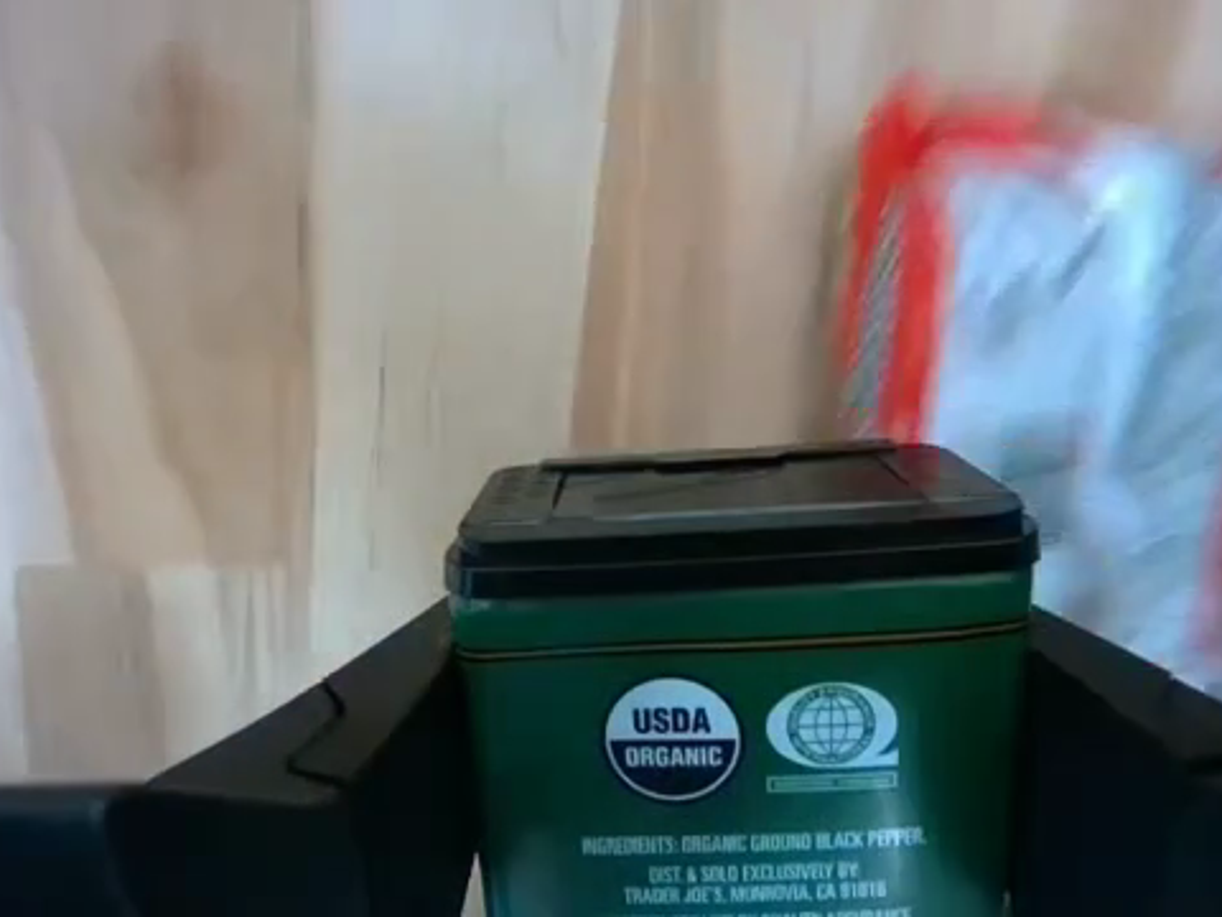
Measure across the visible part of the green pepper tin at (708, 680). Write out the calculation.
Real size ≈ 5.3 cm
Edge pixels: (462, 680), (1022, 680)
Size in pixels = 1022 - 462 = 560 px
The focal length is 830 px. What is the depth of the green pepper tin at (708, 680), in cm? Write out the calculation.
Distance = focal length · real size / size in pixels = 830 · 5.3 / 560 = 7.9 cm
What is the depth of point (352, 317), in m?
0.131
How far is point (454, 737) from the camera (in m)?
0.081
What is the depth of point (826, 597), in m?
0.075
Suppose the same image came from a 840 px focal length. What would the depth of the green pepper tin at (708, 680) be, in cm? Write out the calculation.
Distance = focal length · real size / size in pixels = 840 · 5.3 / 560 = 8.0 cm
